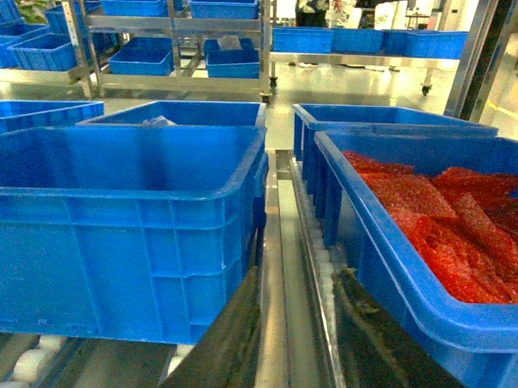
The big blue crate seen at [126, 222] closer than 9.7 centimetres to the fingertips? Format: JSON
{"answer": false}
